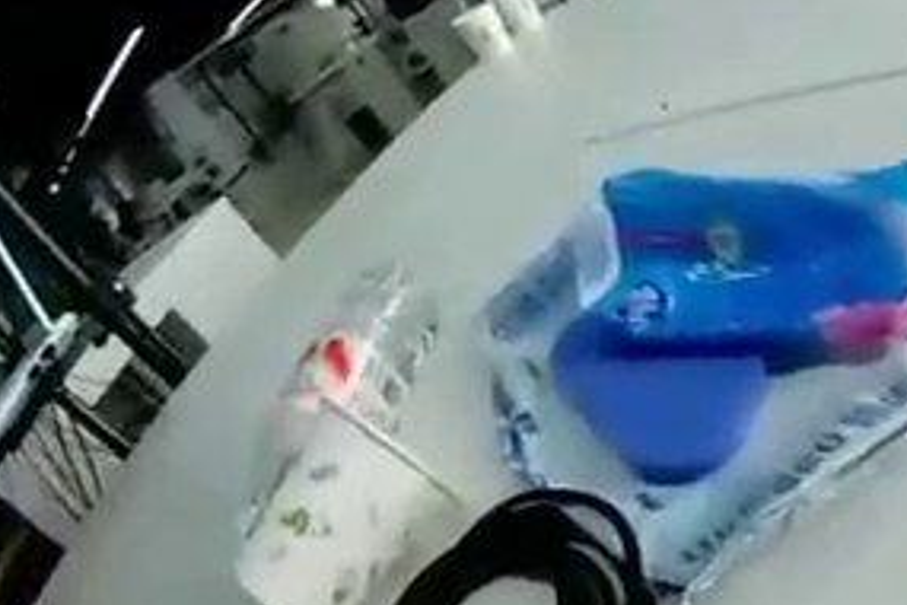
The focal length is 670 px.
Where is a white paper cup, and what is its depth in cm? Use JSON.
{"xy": [348, 504], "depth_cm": 24.2}
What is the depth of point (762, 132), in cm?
35.9
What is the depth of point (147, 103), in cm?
449.3
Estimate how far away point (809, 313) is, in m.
0.215
